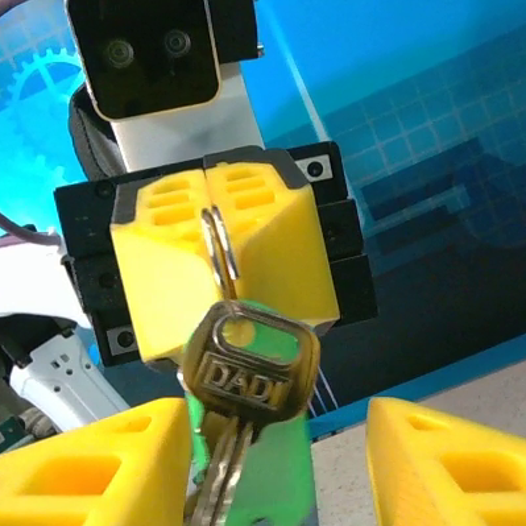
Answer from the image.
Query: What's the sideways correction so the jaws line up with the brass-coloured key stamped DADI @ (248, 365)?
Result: 5 millimetres left.
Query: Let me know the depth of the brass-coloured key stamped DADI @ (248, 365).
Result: The camera is 84 millimetres from the brass-coloured key stamped DADI @ (248, 365).
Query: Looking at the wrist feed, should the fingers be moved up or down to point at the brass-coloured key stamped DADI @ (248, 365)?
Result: Move the hand up.
